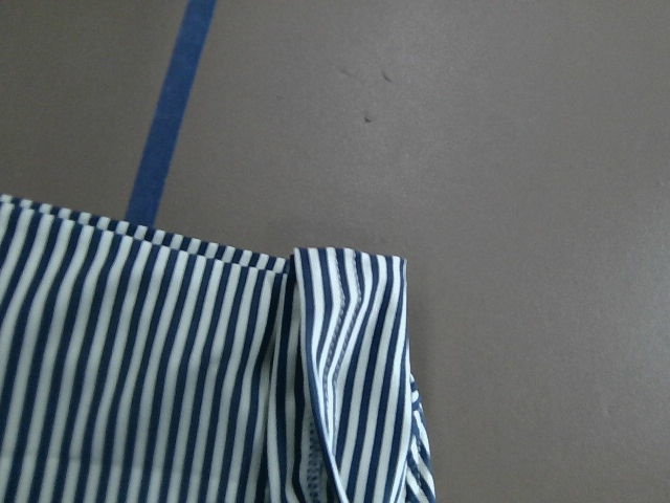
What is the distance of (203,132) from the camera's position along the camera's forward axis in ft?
0.588

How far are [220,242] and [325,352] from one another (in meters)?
0.055

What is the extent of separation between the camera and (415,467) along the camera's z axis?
176 millimetres

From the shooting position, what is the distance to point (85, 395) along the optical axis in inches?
5.95

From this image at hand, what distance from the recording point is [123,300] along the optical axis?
0.157m

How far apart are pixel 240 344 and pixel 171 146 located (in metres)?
0.075

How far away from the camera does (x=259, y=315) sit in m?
0.168

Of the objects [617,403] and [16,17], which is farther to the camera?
[617,403]

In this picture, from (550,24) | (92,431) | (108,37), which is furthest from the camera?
(550,24)

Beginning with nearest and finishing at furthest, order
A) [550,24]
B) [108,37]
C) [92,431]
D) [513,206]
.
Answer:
[92,431], [108,37], [513,206], [550,24]

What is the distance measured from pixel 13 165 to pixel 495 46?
0.202 meters

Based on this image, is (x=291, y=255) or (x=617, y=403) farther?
(x=617, y=403)

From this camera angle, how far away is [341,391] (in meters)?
0.166

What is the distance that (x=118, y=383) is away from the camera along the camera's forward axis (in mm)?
154

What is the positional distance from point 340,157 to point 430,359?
88 mm

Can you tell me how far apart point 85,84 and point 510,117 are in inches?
6.87

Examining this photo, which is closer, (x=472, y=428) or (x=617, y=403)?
(x=472, y=428)

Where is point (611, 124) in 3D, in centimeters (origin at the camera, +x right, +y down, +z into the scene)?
(13.5, -6.2, 23.6)

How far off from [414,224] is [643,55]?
16.3 centimetres

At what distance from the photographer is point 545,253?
0.705 feet

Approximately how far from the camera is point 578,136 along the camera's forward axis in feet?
0.753

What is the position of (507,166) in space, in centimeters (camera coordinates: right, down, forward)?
(7.6, -3.7, 21.6)

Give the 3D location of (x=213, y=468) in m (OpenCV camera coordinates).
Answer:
(-0.040, 0.072, 0.159)
